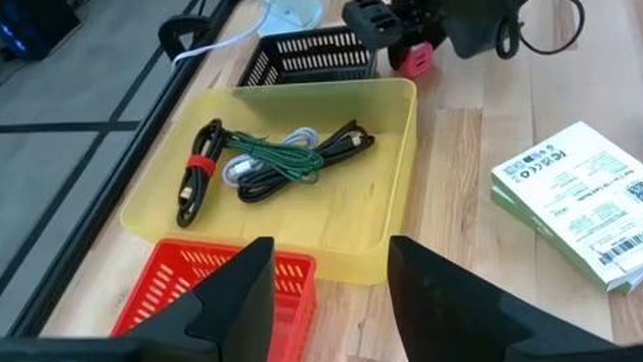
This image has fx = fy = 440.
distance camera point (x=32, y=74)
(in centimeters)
279

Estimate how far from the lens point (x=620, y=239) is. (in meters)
0.30

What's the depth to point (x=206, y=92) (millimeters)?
489

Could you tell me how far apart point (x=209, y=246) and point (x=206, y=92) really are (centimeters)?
20

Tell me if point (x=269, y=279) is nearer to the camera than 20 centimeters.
yes

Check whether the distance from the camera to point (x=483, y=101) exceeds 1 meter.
no

